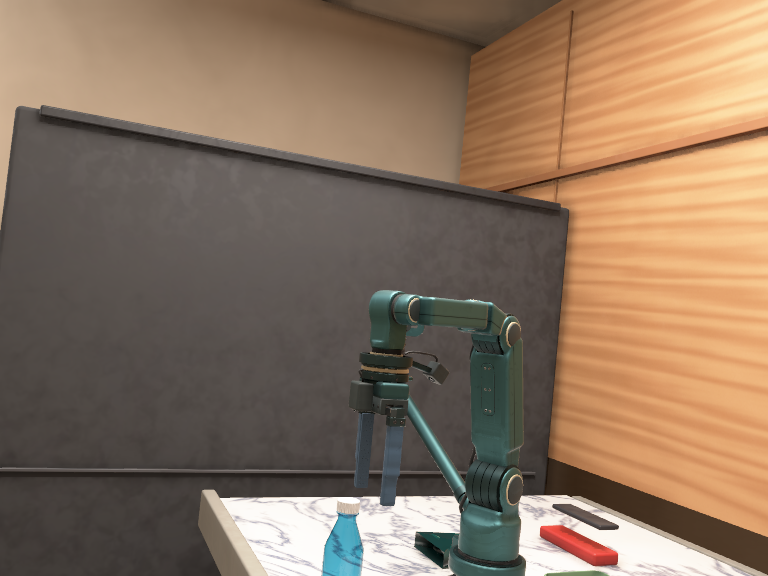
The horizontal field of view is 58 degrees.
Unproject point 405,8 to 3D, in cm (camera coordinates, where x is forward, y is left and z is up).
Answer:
(266.9, -8.2, 106.9)

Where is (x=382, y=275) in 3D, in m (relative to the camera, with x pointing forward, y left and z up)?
(1.867, 0.004, 0.033)

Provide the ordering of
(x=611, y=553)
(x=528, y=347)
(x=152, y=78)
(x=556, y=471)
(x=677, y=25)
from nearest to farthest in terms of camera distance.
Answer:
(x=611, y=553)
(x=677, y=25)
(x=528, y=347)
(x=152, y=78)
(x=556, y=471)

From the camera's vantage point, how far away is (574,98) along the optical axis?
2154 millimetres

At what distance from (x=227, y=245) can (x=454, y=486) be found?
85.0 cm

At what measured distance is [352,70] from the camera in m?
2.720

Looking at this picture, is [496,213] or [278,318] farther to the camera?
[496,213]

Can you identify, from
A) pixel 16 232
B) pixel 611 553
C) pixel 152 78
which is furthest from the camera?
pixel 152 78

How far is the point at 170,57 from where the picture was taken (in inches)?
96.61

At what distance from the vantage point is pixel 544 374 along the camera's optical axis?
2.069 metres

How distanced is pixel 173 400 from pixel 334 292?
1.565 ft

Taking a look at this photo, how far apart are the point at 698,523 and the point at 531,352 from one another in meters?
0.892

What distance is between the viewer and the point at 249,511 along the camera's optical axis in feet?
4.870

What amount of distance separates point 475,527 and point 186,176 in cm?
108.3

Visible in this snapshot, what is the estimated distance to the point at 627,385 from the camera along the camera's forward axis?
1.813 metres

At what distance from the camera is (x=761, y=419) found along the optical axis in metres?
1.449

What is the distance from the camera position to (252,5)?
256.8 centimetres

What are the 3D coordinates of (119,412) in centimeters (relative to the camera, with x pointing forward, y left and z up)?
(160.9, 61.0, -28.7)

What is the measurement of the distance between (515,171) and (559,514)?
1189 mm

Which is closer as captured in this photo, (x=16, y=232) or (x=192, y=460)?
(x=16, y=232)

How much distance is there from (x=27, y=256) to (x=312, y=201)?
0.671 m

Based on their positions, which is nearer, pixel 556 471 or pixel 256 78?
pixel 256 78

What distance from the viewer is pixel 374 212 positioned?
6.096 ft
